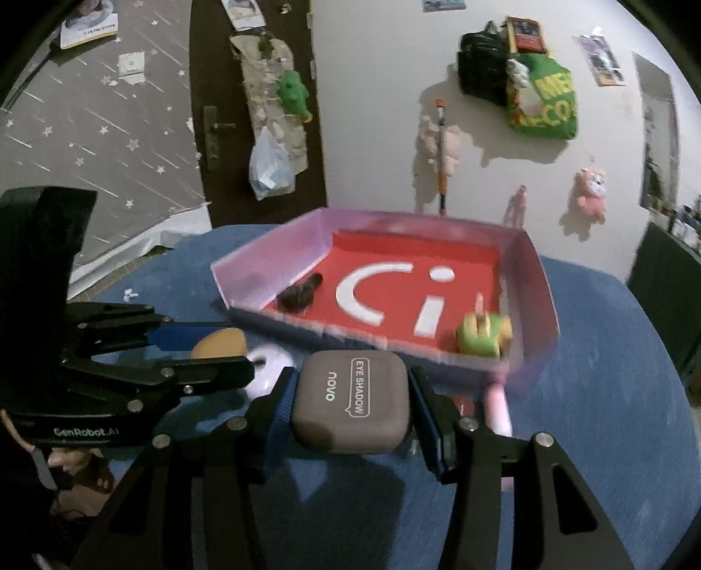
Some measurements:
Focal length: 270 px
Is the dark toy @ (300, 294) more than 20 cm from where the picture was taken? yes
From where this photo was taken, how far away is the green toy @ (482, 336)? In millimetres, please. 192 mm
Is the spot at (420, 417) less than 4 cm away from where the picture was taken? no
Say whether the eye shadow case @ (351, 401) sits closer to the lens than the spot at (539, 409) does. yes
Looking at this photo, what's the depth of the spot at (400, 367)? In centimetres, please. 10.9 cm
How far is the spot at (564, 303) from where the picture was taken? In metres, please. 0.263 m
